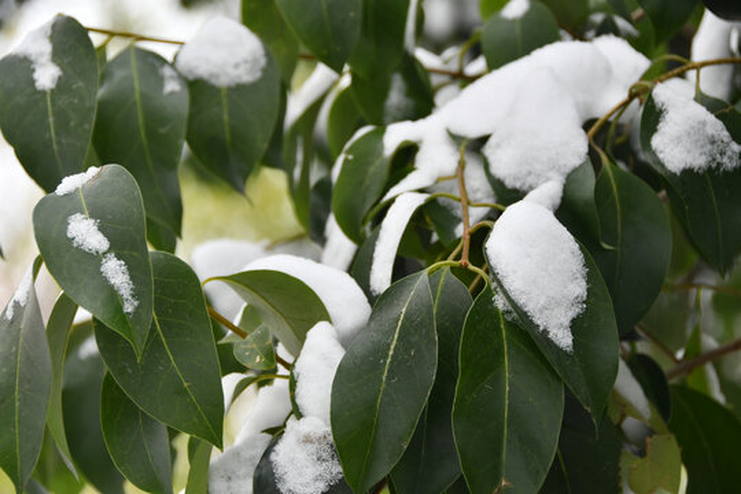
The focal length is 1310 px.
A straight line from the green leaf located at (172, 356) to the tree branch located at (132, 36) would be 6.9 in long.
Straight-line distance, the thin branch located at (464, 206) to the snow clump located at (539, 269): 2.2 in.
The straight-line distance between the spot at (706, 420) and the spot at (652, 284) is 5.6 in.
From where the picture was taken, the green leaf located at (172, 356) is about 16.7 in away.
